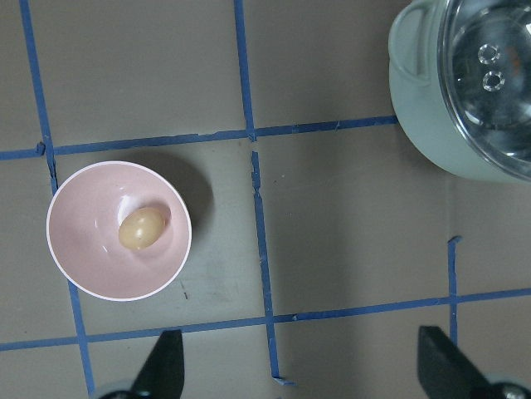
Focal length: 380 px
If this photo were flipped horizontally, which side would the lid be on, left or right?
Left.
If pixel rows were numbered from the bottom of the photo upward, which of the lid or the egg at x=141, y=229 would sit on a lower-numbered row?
The egg.
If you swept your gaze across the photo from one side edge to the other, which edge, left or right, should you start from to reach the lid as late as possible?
Left.
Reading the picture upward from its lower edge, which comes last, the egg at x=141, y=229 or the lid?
The lid.
